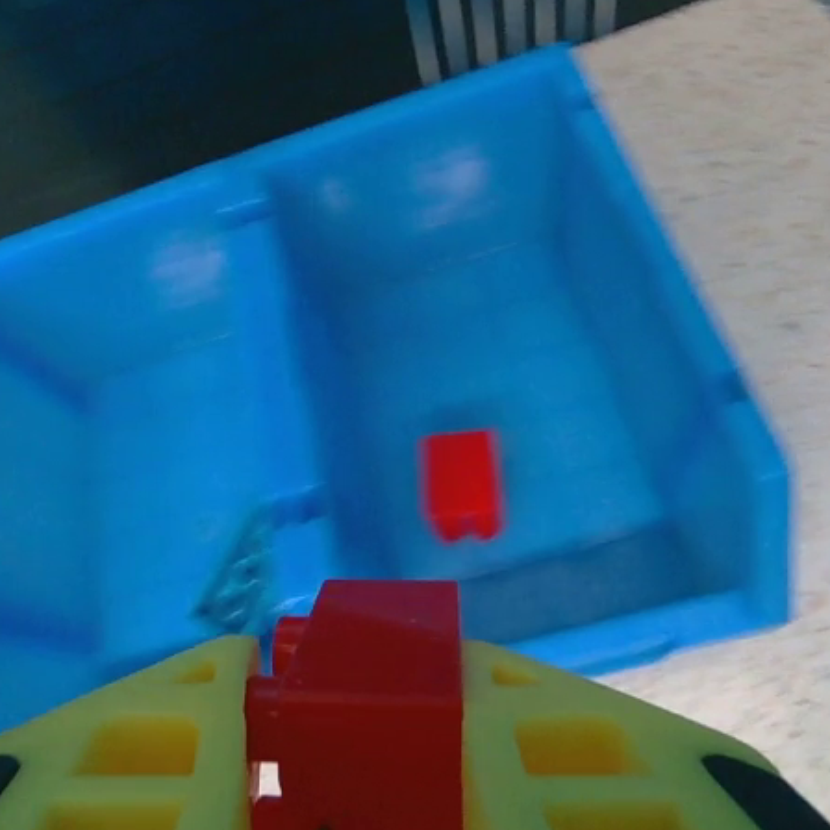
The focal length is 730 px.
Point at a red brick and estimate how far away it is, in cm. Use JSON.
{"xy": [464, 486], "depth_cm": 31.5}
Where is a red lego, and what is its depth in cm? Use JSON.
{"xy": [360, 669], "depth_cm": 8.1}
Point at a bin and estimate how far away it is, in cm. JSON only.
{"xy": [714, 495], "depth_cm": 25.5}
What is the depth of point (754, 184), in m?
0.38
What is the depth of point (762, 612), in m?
0.24
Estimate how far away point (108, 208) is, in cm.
33.0
